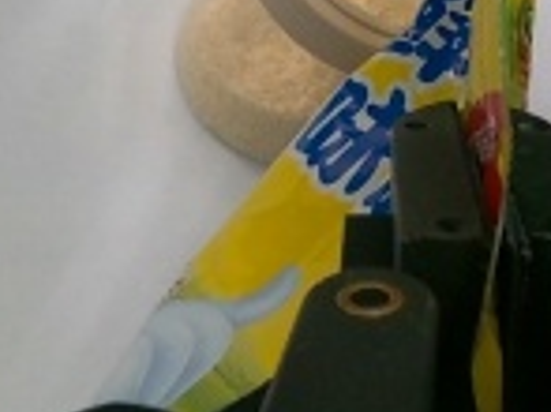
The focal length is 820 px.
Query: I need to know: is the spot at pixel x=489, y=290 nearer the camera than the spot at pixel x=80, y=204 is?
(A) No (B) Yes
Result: B
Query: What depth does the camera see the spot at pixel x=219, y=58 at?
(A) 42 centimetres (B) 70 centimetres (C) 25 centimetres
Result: C
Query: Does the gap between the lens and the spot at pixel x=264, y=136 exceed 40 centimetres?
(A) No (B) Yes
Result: A
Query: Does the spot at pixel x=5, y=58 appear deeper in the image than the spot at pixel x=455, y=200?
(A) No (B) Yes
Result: B
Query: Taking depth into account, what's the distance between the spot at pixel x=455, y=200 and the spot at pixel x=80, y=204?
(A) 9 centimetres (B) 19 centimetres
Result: B
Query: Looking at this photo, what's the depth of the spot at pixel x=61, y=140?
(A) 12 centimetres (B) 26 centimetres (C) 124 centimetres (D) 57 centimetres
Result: B
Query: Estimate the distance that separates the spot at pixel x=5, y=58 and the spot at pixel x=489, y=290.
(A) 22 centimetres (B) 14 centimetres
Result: A
